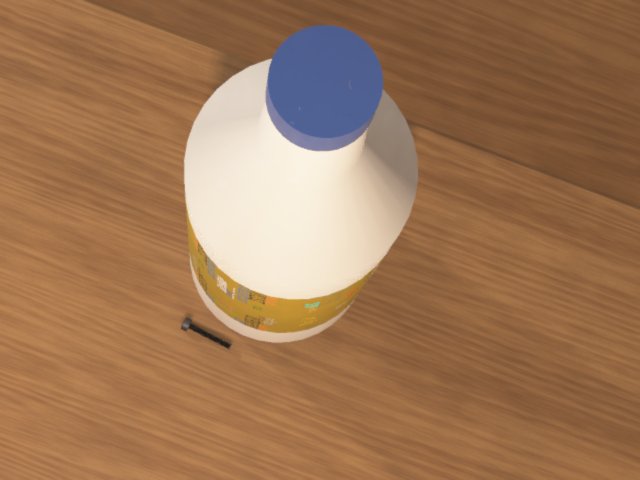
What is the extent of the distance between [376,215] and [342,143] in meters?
0.086

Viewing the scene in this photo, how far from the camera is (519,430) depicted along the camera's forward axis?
0.737m

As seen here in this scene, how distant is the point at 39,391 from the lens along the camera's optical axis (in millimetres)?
727

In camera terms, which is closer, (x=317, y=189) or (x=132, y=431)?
(x=317, y=189)

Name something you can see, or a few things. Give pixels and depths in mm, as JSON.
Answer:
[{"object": "bolt", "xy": [202, 332], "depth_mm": 731}]

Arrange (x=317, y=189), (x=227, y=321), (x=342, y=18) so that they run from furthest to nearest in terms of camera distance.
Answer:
(x=342, y=18) → (x=227, y=321) → (x=317, y=189)

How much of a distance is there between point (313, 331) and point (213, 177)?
0.634ft

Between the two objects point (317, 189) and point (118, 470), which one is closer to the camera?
point (317, 189)

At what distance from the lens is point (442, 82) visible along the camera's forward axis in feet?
5.624

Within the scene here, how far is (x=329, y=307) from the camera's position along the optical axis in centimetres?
63.7

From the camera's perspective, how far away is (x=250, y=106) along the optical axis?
520 millimetres

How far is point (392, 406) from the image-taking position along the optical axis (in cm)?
73.5

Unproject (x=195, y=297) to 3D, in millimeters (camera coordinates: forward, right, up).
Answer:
(737, -53, -25)

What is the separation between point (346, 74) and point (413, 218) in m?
0.306

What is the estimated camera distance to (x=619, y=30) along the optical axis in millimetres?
1735

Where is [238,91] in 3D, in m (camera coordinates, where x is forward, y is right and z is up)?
(0.541, -0.026, 0.047)

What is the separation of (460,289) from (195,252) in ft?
0.511

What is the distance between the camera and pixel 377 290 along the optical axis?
2.436 feet
